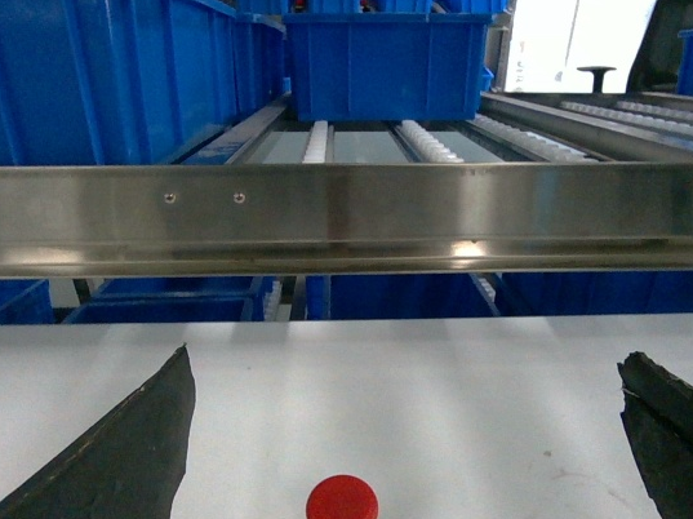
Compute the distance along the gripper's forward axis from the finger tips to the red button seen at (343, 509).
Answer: 9.3 cm.
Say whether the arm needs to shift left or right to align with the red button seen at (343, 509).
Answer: Left.
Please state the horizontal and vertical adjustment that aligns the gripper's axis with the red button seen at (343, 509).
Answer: 1.6 cm to the left, then 17.7 cm down.
